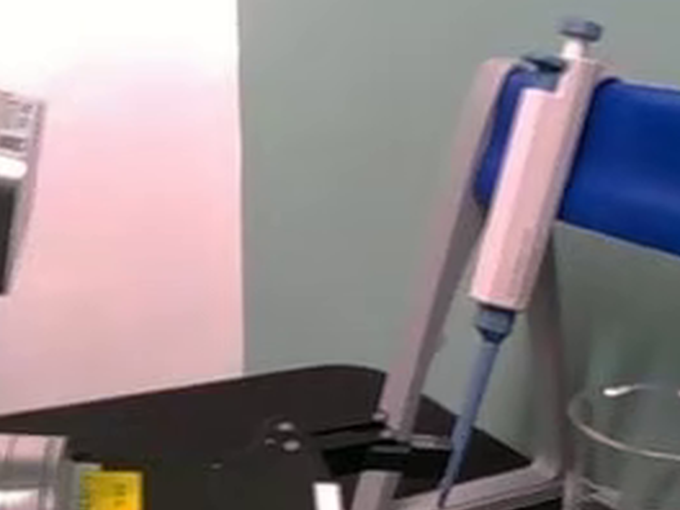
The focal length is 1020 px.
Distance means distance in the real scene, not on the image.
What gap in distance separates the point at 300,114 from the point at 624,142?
21.20 inches

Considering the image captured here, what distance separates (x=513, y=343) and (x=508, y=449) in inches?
3.02

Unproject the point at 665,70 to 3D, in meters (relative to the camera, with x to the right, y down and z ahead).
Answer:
(0.180, -0.100, 0.575)

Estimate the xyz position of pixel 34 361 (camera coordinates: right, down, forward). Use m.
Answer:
(-0.323, 0.114, 1.073)

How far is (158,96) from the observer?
1054mm

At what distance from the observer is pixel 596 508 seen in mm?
464

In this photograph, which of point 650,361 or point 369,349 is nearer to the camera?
point 650,361

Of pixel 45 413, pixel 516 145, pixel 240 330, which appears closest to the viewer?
pixel 516 145

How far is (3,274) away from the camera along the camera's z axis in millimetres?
265

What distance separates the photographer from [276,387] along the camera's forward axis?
81.1cm

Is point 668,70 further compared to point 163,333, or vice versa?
point 163,333

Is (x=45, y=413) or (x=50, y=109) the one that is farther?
(x=50, y=109)

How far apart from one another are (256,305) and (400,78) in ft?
1.26

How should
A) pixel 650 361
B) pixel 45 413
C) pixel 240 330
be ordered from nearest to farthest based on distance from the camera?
pixel 650 361, pixel 45 413, pixel 240 330

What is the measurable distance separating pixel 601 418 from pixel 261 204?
62.2 cm

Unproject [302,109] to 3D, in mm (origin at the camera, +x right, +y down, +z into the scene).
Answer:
(-34, -132, 969)

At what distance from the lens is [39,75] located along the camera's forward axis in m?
1.00

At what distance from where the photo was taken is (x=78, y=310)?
1078 mm

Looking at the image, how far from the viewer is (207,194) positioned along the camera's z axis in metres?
1.10

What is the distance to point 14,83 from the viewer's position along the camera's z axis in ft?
3.26

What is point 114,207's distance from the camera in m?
1.06

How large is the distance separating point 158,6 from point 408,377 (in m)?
0.60
